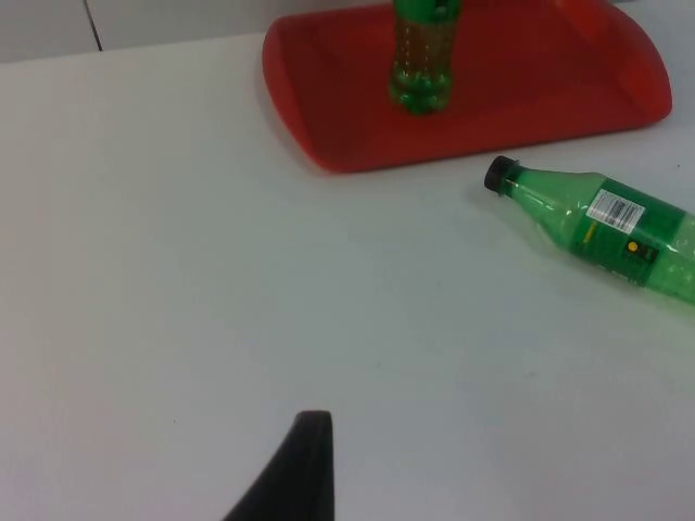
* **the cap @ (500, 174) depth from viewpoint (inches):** 21.1
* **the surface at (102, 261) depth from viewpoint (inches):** 20.5
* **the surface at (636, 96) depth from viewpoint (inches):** 25.8
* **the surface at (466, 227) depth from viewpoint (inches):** 21.6
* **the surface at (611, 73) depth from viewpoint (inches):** 26.9
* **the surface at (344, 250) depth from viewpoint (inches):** 20.9
